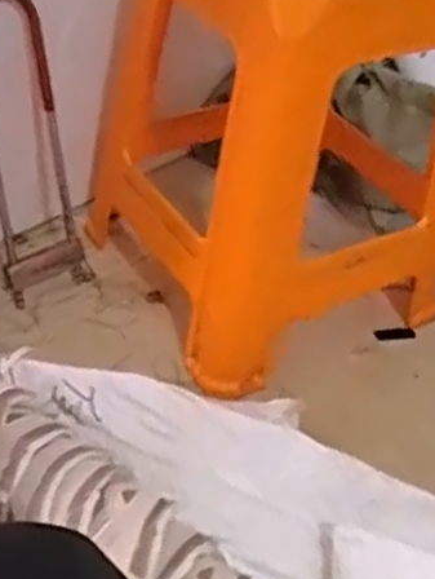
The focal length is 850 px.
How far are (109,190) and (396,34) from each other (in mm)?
502

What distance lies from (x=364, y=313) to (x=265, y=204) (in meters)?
0.27

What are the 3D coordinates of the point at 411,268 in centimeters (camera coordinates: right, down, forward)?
(23.0, -2.7, 104.0)

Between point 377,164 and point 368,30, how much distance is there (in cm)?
46.4

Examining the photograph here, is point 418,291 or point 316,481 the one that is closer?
point 316,481

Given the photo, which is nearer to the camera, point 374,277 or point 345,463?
point 345,463

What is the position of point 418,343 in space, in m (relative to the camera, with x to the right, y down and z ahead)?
(0.250, 0.065, 1.098)

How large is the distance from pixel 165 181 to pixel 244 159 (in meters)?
0.48

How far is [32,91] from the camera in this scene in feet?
3.42

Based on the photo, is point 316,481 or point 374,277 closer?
point 316,481

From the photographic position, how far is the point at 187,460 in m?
0.81

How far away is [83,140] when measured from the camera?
1125mm

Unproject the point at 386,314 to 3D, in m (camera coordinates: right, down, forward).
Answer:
(0.212, 0.030, 1.105)

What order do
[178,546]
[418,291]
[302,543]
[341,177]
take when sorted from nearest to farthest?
[178,546] → [302,543] → [418,291] → [341,177]

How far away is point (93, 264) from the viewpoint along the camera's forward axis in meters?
1.12

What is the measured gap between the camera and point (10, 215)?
1.14 meters

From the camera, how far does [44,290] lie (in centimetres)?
104.1

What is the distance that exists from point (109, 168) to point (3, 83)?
212mm

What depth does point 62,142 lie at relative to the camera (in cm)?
110.8

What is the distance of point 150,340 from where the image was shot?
1.04 m

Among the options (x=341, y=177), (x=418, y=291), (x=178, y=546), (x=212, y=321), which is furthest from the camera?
(x=341, y=177)

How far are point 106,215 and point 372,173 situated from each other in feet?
1.31

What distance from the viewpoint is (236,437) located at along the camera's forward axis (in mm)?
840
